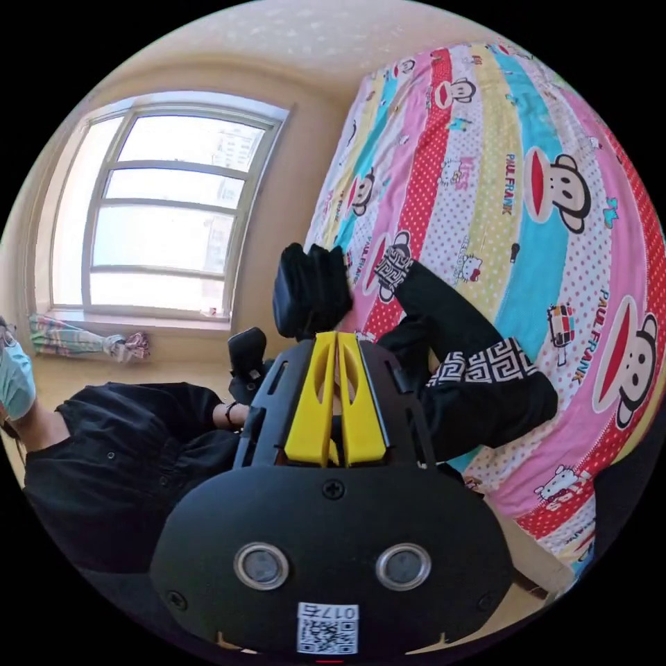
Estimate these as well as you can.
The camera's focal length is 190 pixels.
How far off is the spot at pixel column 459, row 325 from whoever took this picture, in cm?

34.0

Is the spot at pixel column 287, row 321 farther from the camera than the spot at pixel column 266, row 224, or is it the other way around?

spot at pixel column 266, row 224

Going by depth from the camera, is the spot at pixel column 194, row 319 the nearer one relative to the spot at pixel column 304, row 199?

Nope.

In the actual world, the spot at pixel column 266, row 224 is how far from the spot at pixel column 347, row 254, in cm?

83.2

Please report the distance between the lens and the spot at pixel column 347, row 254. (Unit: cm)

65.3

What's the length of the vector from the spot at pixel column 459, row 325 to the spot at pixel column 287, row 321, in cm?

49.8

